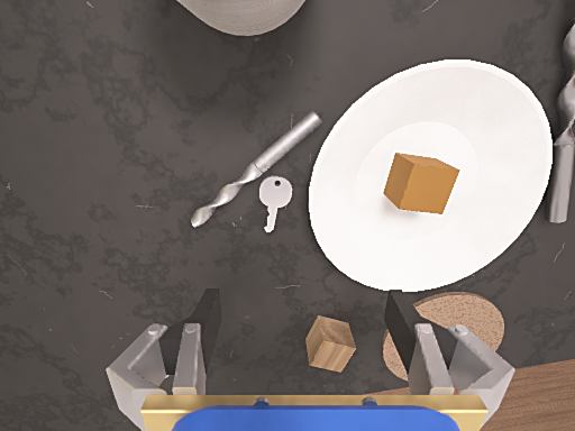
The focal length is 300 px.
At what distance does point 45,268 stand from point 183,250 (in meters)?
0.097

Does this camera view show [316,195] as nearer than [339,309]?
Yes

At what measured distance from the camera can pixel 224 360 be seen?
25.5 cm

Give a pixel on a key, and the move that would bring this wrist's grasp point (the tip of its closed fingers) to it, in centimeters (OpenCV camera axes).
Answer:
(274,196), offset (-1.7, -5.8, 3.5)

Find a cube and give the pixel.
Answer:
[420,183]

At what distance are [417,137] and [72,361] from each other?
1.024 feet

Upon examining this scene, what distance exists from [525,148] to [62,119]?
26.4 centimetres

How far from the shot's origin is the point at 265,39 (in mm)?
157

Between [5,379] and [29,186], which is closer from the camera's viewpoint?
[29,186]

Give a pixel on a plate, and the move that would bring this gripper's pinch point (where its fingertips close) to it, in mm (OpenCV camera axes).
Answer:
[443,127], offset (84, -99, 22)

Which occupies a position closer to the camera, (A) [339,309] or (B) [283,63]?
(B) [283,63]

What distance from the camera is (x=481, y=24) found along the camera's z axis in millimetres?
159

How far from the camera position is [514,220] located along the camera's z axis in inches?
7.46

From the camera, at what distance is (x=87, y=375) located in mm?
254

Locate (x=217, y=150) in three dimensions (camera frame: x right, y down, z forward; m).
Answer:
(-0.042, -0.039, 0.180)

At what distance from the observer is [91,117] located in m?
0.169

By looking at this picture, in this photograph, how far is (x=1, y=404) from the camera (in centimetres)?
26.3

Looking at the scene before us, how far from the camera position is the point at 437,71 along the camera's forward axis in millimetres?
149

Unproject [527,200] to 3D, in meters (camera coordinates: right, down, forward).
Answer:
(0.147, -0.009, 0.184)
